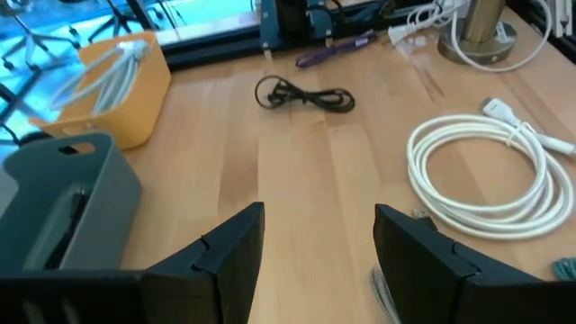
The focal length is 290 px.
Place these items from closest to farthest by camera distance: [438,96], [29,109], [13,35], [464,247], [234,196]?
[464,247], [234,196], [438,96], [29,109], [13,35]

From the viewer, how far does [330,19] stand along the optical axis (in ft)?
1.62

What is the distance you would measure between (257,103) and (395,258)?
38.2cm

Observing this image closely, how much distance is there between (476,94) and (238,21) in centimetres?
44.2

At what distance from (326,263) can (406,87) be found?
0.27 m

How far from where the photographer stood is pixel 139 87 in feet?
1.33

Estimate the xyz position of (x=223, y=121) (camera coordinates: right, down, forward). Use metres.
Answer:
(-0.099, -0.064, 0.429)

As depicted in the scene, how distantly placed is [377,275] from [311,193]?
0.11 meters

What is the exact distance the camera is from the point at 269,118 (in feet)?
1.36

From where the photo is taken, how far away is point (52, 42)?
267.8cm

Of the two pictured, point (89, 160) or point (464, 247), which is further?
point (89, 160)

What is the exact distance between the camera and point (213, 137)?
16.24 inches

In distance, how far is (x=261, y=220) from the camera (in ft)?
0.31

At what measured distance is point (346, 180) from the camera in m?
0.33

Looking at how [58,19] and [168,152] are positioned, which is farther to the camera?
[58,19]

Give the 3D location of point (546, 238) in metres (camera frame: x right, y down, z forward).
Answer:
(0.229, 0.066, 0.258)

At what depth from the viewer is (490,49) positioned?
394mm

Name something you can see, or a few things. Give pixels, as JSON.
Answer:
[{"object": "white cable", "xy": [481, 175]}]
